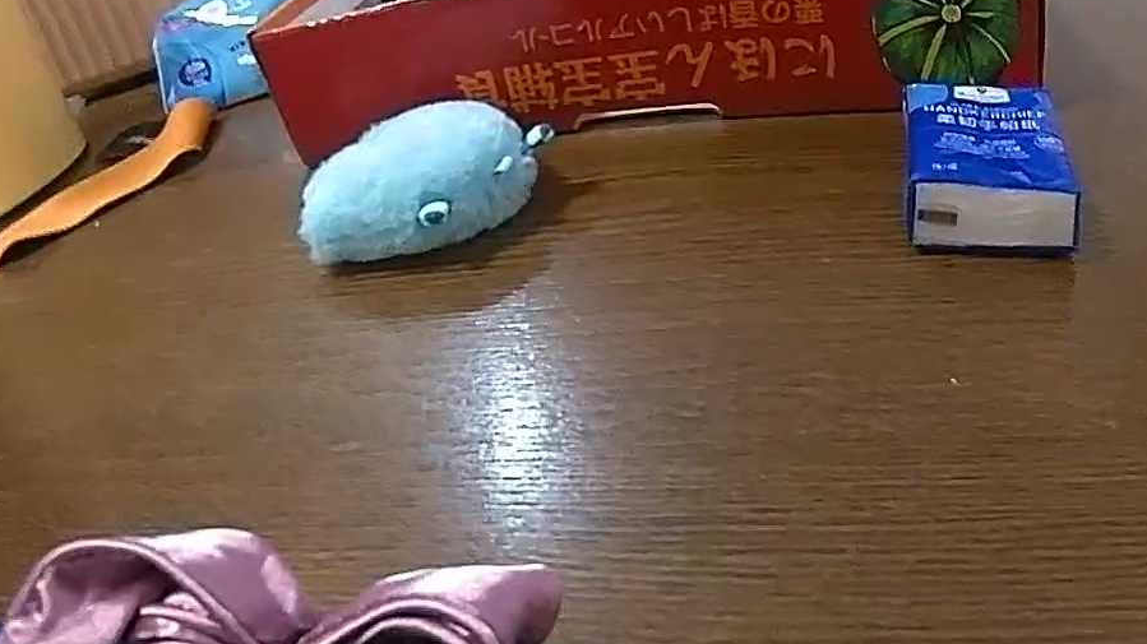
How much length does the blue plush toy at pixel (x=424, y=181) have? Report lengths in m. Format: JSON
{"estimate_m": 0.087}
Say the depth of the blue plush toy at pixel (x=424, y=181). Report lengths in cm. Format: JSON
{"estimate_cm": 31.1}
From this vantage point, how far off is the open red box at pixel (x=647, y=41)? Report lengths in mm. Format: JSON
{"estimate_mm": 329}
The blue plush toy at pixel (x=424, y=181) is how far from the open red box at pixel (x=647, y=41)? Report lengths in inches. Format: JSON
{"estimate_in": 4.2}
